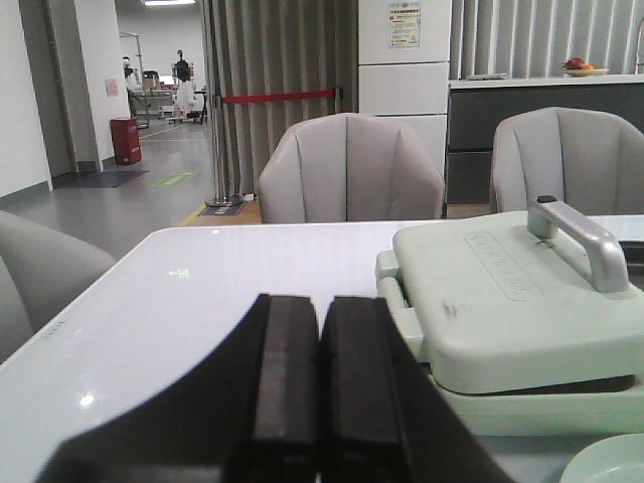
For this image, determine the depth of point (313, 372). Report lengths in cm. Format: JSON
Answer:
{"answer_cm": 8.5}
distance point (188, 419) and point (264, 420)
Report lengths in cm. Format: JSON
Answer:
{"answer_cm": 1.1}
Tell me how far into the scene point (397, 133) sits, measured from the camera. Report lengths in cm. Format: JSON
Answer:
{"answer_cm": 133.0}
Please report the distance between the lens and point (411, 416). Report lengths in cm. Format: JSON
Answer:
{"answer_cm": 7.4}
